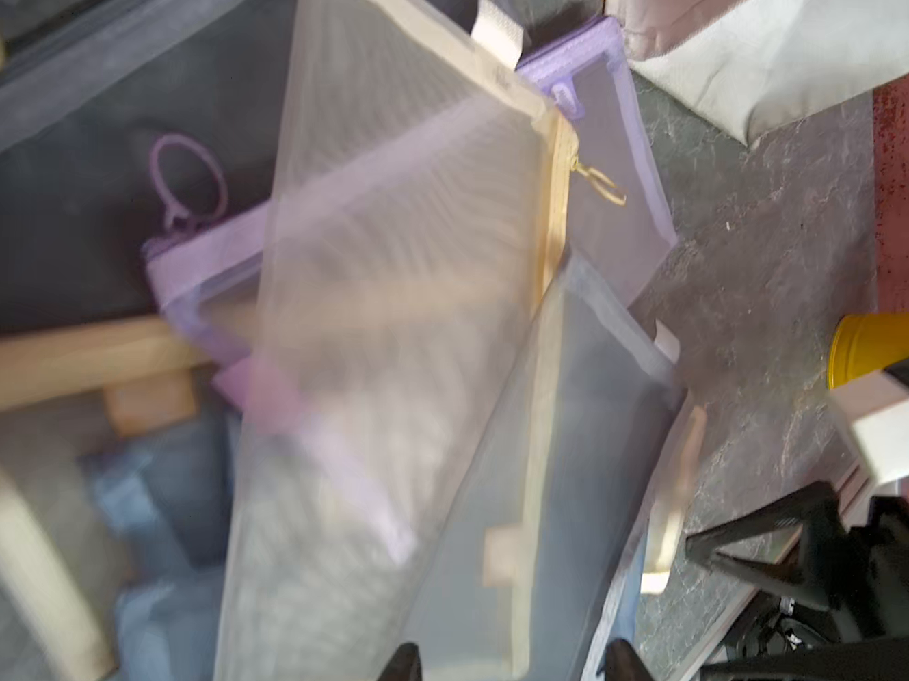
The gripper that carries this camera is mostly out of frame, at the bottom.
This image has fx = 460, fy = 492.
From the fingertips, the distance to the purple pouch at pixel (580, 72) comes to 9.2 in.
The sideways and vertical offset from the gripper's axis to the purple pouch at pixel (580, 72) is 1.2 in right and 4.8 in up.
